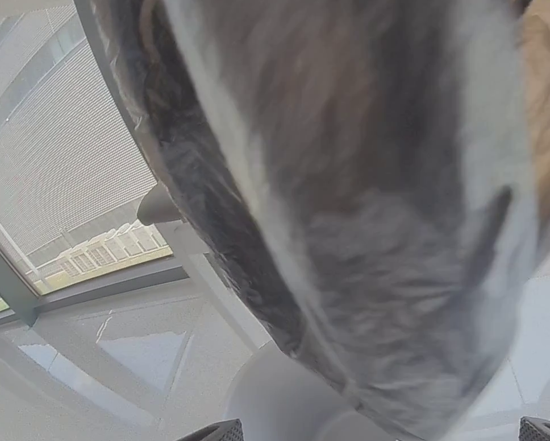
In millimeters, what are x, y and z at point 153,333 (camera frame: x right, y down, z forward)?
(-399, 334, 899)

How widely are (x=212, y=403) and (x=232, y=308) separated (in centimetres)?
30.2

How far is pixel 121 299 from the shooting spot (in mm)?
1161

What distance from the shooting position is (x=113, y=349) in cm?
92.8

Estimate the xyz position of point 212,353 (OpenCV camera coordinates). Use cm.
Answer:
(-17.6, 33.1, 73.0)

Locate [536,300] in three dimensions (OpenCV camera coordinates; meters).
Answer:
(0.549, 0.154, 0.440)

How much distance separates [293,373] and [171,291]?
2.498 feet

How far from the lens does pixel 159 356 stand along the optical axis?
0.809 m

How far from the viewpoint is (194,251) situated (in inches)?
16.49

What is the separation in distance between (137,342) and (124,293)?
1.127 ft

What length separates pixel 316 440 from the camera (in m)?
0.431

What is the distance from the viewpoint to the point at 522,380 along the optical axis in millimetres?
335

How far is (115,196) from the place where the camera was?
1004 mm

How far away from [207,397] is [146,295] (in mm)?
590

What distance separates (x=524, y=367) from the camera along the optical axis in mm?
351

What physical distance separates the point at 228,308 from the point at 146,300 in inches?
29.17

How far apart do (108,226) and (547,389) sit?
53.59 inches

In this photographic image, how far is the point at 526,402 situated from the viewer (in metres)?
0.302
